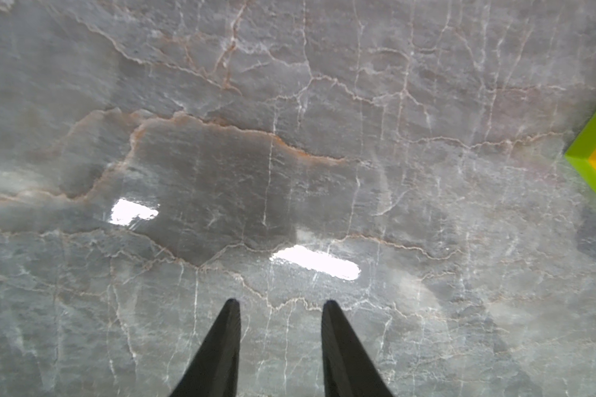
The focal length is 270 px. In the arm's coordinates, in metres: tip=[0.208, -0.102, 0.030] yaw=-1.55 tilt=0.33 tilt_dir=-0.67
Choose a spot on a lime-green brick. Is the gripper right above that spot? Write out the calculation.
Lime-green brick: at (592, 133)
Where the gripper would land: (264, 272)
Error right in the image ≈ 0.161 m
Error up in the image ≈ 0.054 m
Image right, in the arm's axes = (cos(yaw), sin(yaw)) = (cos(-1.55), sin(-1.55)) = (0.021, -1.000)
Image up, in the arm's axes = (-sin(yaw), cos(yaw)) = (1.000, 0.021)
Move = error right × image right + error up × image up = 0.161 × (0.021, -1.000) + 0.054 × (1.000, 0.021) = (0.057, -0.160) m
New position = tip + move = (0.208, -0.102) + (0.057, -0.160) = (0.265, -0.262) m
Distance to move = √(0.057² + (-0.160)²) = 0.170 m
Lined up (within 0.02 m)? 0.170 ≥ 0.02, so no
